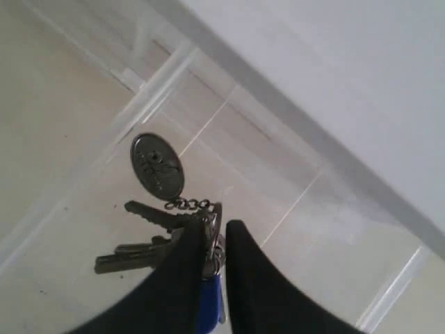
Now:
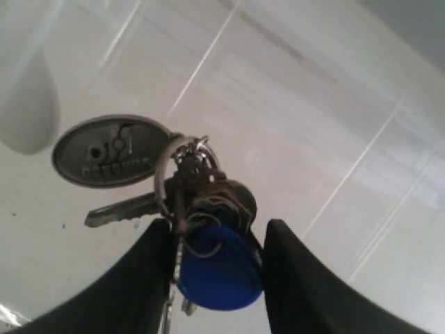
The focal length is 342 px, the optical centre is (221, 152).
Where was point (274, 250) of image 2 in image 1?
on the gripper
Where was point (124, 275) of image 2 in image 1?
on the gripper
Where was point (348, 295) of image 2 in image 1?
on the gripper
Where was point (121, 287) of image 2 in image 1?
on the gripper
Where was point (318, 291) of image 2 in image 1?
on the gripper
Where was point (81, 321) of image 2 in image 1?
on the gripper
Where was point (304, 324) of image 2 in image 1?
on the gripper
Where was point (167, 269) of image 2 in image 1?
on the gripper
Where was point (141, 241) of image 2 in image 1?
on the gripper
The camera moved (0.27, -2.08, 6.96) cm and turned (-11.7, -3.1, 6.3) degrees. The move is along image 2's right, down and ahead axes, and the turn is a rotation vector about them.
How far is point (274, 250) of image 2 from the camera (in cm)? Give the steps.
Same point in image 1: it moves with the camera, so can't triangulate
Depth ≈ 10.0 cm
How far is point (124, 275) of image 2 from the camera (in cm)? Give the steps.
Same point in image 1: it moves with the camera, so can't triangulate
Depth ≈ 8.0 cm
